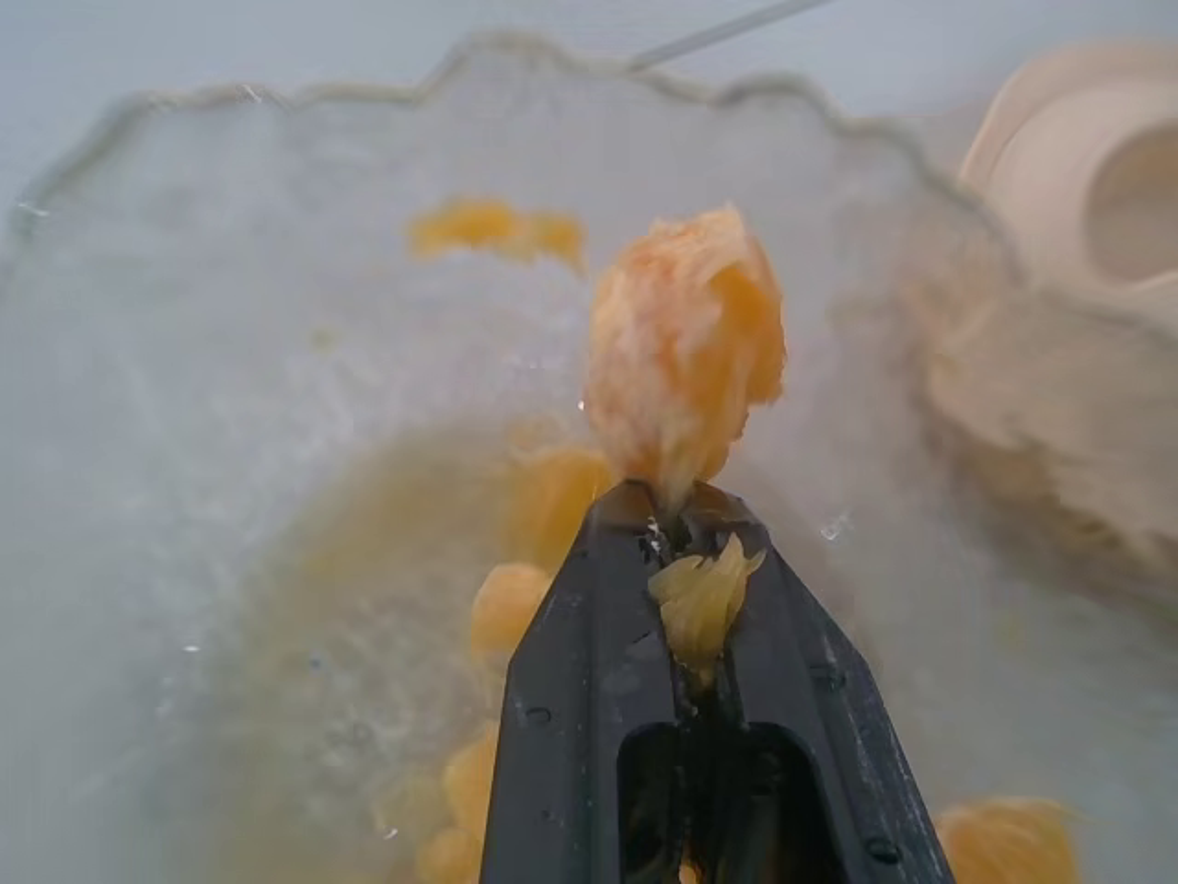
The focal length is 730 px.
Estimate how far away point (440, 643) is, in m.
0.138
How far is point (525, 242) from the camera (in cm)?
16.5
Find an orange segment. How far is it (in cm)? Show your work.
Pixel: (689, 336)
Endpoints: (602, 446), (761, 247)
Apparent size = sqrt((761 - 602)^2 + (446 - 247)^2) = 255 px
Physical size: about 3.3 cm
Distance from the camera = focal length * physical size / apparent size = 730 * 3.3 / 255 = 9.4 cm
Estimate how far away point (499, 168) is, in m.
0.170
